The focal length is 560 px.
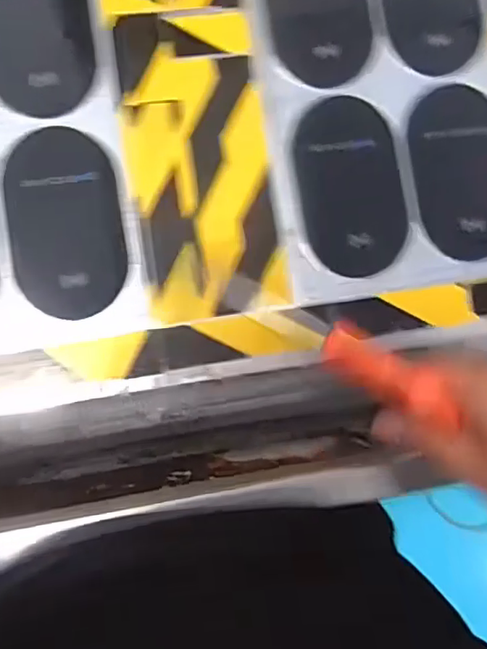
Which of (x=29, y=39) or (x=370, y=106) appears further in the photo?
(x=370, y=106)

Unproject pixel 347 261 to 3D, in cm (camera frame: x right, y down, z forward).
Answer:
(9.7, -6.1, 55.4)

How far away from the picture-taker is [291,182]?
543mm

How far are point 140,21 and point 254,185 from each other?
0.618 feet

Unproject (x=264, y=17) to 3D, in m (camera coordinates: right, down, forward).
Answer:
(0.019, -0.301, 0.550)

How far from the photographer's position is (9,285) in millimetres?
480

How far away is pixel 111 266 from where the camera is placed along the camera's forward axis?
50.1cm

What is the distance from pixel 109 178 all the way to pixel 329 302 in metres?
0.24

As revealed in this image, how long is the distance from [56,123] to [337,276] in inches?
11.82

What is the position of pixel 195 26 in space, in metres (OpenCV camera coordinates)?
(-0.047, -0.285, 0.529)

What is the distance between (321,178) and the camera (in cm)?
54.8

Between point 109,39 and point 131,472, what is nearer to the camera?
point 109,39

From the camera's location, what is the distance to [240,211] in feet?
1.74

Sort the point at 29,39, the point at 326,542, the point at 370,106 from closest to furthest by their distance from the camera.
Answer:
the point at 326,542 < the point at 29,39 < the point at 370,106

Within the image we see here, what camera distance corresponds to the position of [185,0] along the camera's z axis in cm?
53.2

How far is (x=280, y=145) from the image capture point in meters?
0.54

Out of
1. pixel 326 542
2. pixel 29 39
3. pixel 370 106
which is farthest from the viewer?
pixel 370 106

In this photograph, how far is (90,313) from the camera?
49.3cm

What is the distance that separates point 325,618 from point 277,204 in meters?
0.35

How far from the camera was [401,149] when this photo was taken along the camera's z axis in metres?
0.56

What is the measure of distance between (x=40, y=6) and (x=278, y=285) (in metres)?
0.34

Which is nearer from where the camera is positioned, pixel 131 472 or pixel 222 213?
pixel 222 213

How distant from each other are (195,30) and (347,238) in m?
0.24
